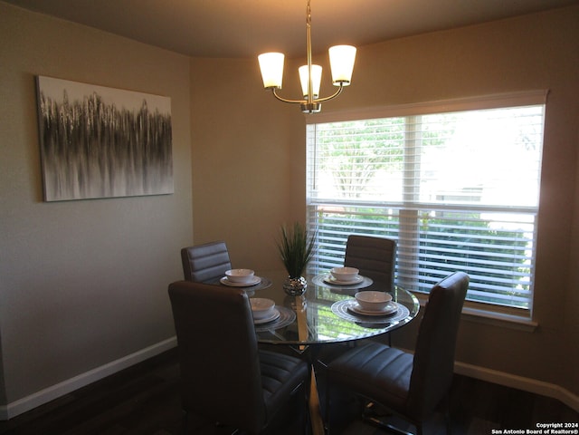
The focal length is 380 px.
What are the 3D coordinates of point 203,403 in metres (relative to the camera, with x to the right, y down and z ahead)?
(-0.41, 0.88, 1.79)

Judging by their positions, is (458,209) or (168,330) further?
(168,330)

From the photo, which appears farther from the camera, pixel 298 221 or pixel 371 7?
pixel 298 221

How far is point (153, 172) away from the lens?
3.15 metres

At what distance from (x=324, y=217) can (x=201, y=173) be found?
1216 mm

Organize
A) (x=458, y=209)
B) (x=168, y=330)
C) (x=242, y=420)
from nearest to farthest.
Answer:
(x=242, y=420) → (x=458, y=209) → (x=168, y=330)

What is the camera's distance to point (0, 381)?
239 centimetres

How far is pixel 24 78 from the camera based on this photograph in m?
2.41

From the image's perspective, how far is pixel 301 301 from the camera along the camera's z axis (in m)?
2.27

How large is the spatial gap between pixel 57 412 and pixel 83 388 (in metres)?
0.29

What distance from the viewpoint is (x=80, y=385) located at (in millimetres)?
2768

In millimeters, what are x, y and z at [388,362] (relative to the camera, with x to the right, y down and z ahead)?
(551, 807, 2102)

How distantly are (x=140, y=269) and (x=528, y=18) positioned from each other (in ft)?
11.1

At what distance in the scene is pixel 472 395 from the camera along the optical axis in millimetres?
2602

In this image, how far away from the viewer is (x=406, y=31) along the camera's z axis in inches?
109

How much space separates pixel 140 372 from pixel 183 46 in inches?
104

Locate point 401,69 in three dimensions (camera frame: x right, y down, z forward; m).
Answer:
(0.87, -1.16, 2.95)

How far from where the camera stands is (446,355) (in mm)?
1893

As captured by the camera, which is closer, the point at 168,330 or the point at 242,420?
the point at 242,420

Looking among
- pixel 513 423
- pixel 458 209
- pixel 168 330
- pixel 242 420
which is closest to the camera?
pixel 242 420

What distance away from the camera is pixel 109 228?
291cm

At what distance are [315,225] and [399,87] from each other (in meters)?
1.37

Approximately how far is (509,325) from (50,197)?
329 centimetres
